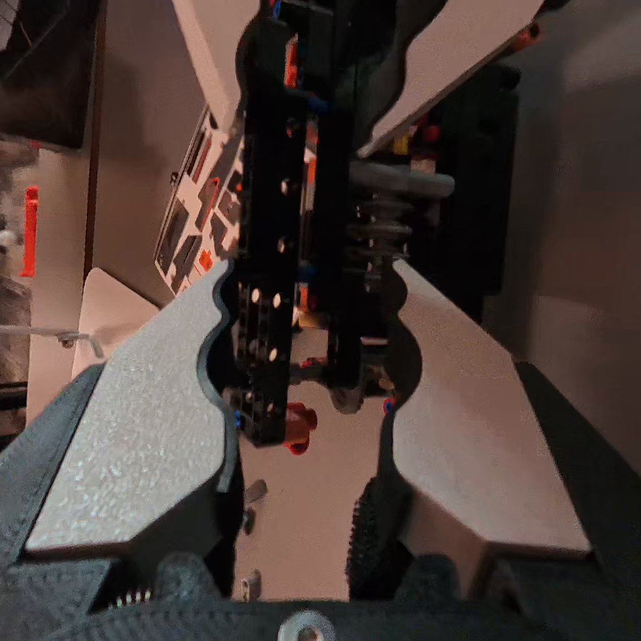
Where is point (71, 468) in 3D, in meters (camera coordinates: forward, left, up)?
(0.072, 0.038, -0.022)

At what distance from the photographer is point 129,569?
0.063 meters

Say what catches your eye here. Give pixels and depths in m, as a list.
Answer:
- model (273, 235): 0.132 m
- sticker sheet (199, 211): 0.325 m

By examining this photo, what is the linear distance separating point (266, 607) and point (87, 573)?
2.4cm

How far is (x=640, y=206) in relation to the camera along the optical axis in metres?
0.160

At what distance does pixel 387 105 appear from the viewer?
0.379 feet

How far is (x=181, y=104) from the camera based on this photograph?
1.140 feet

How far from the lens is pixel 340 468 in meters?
0.249

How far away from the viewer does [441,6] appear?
0.305ft

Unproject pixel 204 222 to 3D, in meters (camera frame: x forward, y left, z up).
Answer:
(0.321, 0.080, 0.067)

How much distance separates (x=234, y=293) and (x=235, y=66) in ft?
0.177

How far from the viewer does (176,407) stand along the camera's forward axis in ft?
0.270

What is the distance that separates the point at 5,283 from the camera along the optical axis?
3308mm
